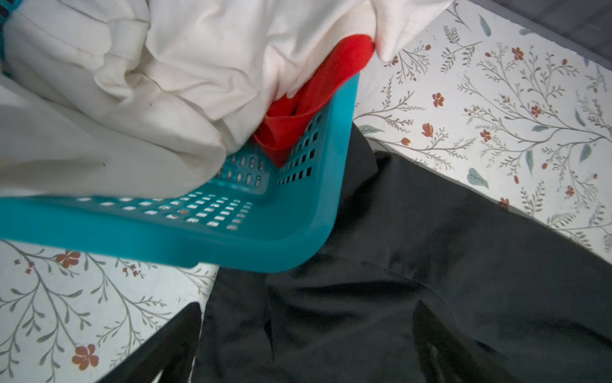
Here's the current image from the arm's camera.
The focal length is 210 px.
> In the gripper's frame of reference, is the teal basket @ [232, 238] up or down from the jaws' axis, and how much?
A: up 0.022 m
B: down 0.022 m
A
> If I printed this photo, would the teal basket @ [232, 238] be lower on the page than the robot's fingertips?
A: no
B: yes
A
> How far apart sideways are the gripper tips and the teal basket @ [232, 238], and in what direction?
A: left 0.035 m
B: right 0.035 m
A
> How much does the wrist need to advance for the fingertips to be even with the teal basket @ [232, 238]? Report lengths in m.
0.022 m
